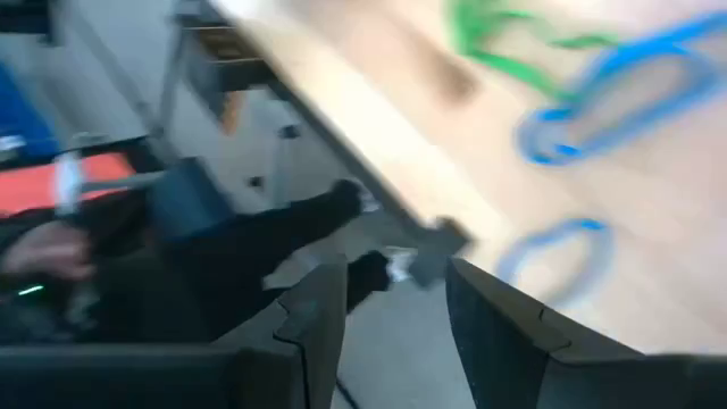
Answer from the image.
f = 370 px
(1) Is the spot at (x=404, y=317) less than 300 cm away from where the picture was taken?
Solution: Yep.
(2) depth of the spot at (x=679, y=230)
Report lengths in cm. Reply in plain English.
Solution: In camera coordinates, the spot at (x=679, y=230) has a depth of 16.3 cm.
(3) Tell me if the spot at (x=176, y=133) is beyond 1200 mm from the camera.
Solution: Yep.
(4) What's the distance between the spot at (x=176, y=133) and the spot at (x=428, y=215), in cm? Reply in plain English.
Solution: The distance separating the spot at (x=176, y=133) and the spot at (x=428, y=215) is roughly 235.2 cm.
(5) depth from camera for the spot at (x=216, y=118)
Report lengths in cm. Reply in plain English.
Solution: Seen from the camera, the spot at (x=216, y=118) lies at a depth of 189.3 cm.
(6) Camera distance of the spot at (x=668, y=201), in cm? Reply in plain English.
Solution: In camera coordinates, the spot at (x=668, y=201) has a depth of 16.2 cm.
